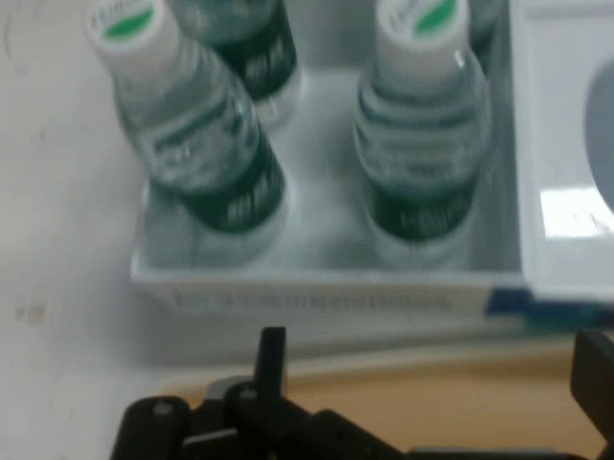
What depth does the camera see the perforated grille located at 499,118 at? Perforated grille not found.
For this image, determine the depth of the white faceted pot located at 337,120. Not found.
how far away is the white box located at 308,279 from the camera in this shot Roughly 307 mm.
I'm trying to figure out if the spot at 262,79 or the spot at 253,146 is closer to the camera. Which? The spot at 253,146.
